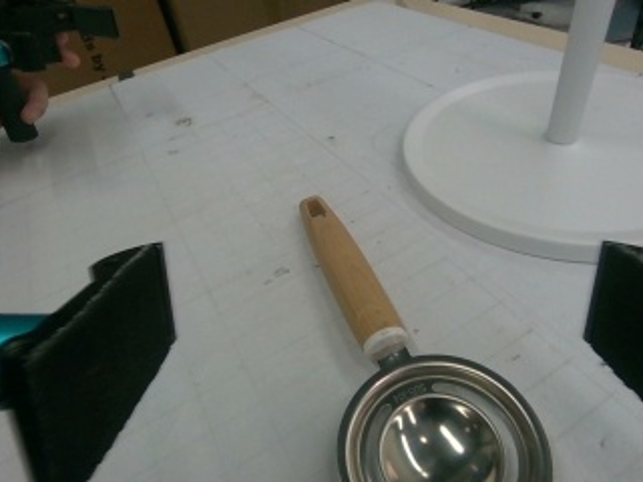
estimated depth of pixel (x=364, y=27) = 551 mm
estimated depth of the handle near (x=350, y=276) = 211 mm
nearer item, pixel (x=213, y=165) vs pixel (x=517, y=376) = pixel (x=517, y=376)
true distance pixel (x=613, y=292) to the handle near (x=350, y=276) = 136 mm
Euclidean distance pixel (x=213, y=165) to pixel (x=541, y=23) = 2431 mm
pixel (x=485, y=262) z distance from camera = 229 mm
